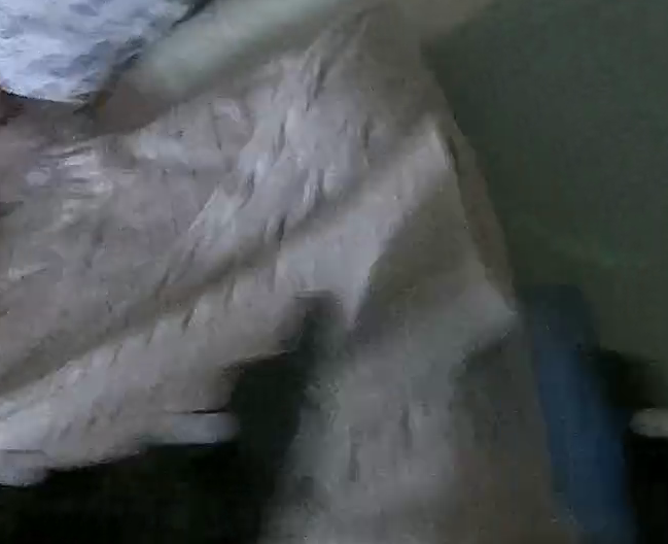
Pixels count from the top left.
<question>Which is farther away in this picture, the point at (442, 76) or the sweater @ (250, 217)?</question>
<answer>the sweater @ (250, 217)</answer>
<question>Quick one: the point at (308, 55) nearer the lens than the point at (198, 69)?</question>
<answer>yes</answer>
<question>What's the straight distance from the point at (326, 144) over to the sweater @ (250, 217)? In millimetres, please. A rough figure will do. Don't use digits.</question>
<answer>thirty-seven millimetres</answer>
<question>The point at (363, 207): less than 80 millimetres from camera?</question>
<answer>no</answer>
